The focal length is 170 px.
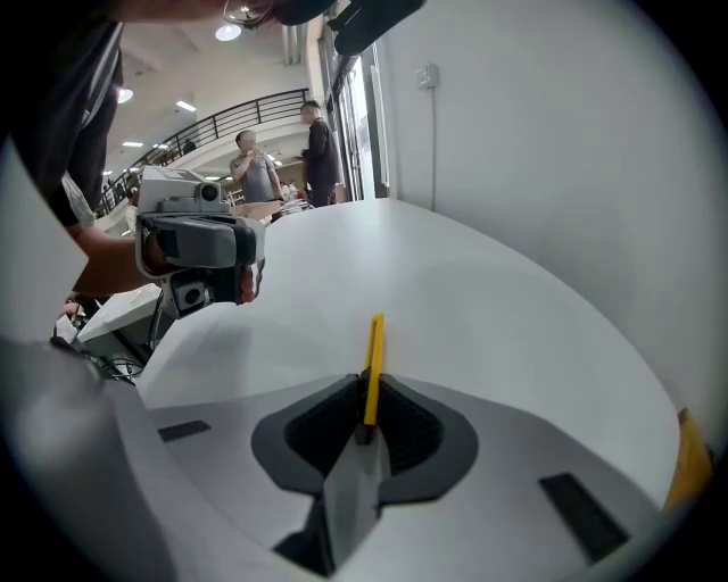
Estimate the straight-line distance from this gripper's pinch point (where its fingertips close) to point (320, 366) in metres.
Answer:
0.039

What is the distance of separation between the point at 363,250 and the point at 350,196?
9.530ft

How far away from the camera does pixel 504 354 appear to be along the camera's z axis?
0.370 ft

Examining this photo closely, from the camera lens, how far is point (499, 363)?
0.355 ft

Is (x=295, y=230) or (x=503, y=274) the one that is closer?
(x=503, y=274)

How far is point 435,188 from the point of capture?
22.11 inches

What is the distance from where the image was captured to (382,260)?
10.65 inches

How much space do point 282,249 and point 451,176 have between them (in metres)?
0.557

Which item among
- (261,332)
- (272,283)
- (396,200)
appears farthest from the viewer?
(396,200)

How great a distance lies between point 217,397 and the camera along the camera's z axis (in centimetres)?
10.5

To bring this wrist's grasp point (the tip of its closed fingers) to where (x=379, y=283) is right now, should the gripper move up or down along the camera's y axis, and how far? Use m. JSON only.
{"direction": "up", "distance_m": 0.061}

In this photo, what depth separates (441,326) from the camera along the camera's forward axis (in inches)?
5.89

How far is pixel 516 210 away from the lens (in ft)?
0.985

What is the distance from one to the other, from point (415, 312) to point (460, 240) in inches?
9.28

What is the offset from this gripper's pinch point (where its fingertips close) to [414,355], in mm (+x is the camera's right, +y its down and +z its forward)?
(47, 0, 23)

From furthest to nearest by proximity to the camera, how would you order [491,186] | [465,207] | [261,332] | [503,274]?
[465,207]
[491,186]
[503,274]
[261,332]

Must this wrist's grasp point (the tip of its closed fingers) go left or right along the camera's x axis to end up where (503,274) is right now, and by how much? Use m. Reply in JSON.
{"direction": "right", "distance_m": 0.203}

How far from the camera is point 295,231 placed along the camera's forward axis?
20.12 inches

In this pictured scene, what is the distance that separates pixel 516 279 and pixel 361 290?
0.216m

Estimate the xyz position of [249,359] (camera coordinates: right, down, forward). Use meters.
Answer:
(-0.109, 0.067, 0.139)

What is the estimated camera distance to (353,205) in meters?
0.789

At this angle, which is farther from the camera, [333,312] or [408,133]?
[408,133]

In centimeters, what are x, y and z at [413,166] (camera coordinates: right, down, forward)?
(21.1, -53.2, 63.6)

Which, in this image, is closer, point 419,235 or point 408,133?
point 419,235

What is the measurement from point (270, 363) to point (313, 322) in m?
0.059

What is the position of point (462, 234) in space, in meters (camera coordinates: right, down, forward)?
(0.215, -0.121, 0.340)

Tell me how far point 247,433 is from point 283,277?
0.216 meters
